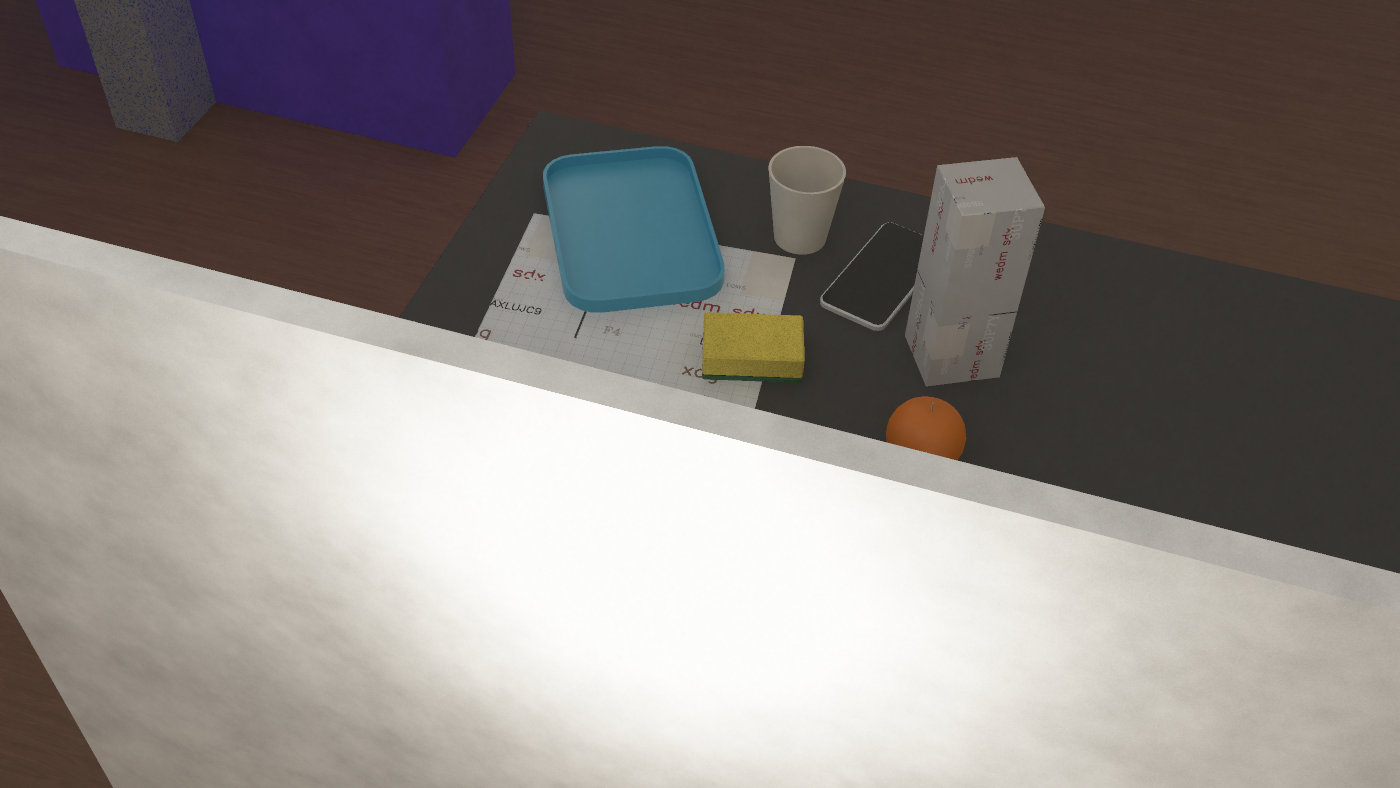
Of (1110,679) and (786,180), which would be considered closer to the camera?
(1110,679)

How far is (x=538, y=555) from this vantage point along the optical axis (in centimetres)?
72.1

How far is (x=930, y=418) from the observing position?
4.212 feet

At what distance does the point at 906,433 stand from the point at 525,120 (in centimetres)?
162.7

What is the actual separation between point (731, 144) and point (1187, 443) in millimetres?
1483

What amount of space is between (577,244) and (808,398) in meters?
0.320

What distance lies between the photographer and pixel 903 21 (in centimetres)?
299.6

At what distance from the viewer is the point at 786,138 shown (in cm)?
270.8

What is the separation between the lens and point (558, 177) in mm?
1601

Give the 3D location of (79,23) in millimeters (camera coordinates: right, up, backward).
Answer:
(-1173, 700, -2691)

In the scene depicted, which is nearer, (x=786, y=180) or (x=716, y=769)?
(x=716, y=769)

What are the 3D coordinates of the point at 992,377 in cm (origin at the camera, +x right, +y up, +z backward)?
(29.0, 1.6, -141.1)

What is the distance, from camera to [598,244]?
5.007ft

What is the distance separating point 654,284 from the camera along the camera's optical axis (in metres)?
1.486

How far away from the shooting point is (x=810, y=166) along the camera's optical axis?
152.1 centimetres

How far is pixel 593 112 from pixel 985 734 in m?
2.185
